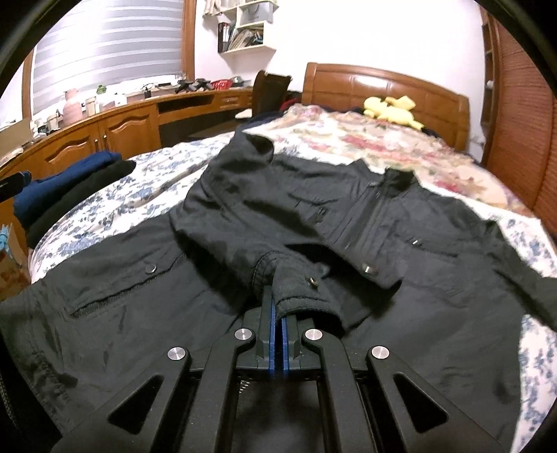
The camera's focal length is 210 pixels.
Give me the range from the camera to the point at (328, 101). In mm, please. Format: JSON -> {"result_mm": 1575}
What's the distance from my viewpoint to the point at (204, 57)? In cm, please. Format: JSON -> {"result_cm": 139.8}
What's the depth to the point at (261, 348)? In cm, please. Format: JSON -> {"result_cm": 7.4}
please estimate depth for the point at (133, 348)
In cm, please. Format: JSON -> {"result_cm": 15.5}
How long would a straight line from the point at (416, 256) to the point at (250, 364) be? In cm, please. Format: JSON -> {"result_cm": 31.6}
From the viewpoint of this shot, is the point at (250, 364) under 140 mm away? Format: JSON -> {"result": true}
